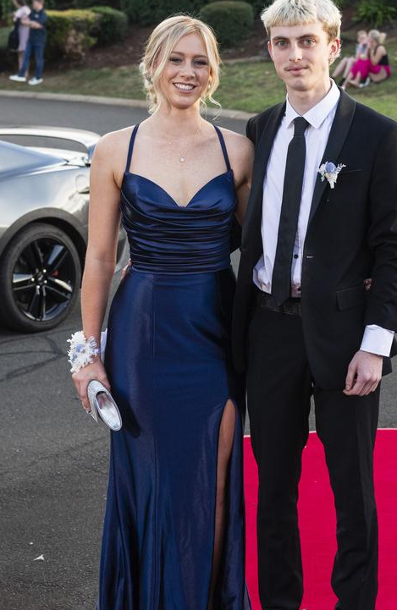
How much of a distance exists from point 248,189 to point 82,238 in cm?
435

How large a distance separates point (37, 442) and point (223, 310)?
7.99 ft

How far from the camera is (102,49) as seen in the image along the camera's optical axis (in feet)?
87.0

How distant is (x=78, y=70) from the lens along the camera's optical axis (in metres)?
25.1

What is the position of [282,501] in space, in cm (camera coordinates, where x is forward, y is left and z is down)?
(355, -28, 66)

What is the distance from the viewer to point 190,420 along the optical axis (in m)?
3.53

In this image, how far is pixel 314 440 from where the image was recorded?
5577 millimetres

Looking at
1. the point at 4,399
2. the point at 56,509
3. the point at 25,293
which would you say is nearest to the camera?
the point at 56,509

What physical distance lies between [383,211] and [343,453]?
30.6 inches

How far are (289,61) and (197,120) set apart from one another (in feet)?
1.52

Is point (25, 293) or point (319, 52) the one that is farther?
point (25, 293)

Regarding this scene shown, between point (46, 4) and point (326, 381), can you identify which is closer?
point (326, 381)

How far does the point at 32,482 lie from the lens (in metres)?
5.19

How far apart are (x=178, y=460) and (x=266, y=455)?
293 millimetres

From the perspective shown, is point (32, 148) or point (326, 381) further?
point (32, 148)

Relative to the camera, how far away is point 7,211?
7300 millimetres

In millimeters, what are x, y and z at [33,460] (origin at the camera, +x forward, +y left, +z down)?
(5449, 842, 795)

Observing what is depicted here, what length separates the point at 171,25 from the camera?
3.45 m

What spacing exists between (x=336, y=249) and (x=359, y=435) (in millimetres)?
599

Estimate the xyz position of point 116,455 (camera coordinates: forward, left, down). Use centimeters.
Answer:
(356, 27, 50)

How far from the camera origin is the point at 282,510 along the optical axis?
11.7ft

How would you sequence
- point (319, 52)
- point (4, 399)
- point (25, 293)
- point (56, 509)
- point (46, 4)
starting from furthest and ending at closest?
point (46, 4), point (25, 293), point (4, 399), point (56, 509), point (319, 52)

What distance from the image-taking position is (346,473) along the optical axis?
3.39 metres
